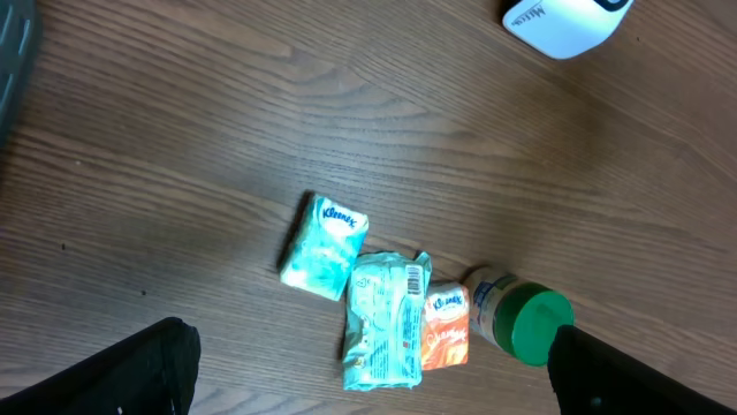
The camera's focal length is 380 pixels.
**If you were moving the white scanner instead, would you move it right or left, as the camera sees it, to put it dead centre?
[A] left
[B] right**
[A] left

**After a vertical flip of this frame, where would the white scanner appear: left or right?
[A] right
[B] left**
[A] right

